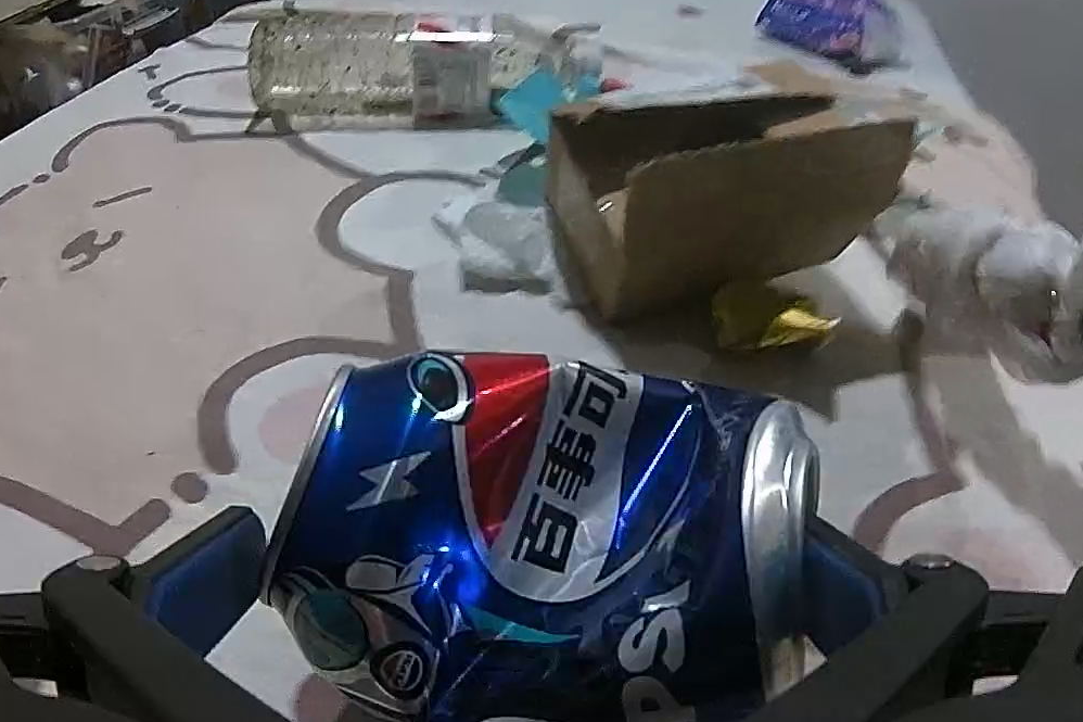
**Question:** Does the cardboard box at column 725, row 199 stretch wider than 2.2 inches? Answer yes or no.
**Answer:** Yes

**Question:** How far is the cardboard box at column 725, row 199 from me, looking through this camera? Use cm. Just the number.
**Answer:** 29.6

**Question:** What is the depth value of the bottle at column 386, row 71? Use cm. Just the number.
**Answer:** 48.9

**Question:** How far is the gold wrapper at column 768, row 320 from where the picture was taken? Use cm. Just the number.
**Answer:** 30.1

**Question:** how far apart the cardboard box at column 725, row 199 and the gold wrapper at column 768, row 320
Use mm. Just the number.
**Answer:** 49

